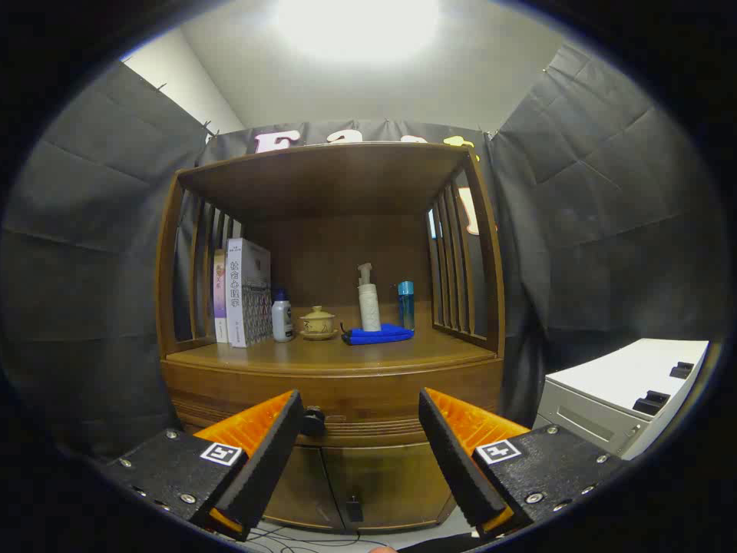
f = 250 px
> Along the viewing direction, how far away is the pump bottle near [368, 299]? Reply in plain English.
Roughly 61.0cm from the viewpoint.
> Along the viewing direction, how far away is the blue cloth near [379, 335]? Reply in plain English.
Roughly 54.1cm from the viewpoint.
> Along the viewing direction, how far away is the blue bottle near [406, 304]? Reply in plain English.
Roughly 63.8cm from the viewpoint.
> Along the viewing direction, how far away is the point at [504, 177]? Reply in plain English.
Roughly 121.3cm from the viewpoint.
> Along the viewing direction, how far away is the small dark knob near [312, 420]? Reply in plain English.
Roughly 27.4cm from the viewpoint.
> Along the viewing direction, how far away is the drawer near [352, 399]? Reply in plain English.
Roughly 31.4cm from the viewpoint.
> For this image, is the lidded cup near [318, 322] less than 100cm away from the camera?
yes
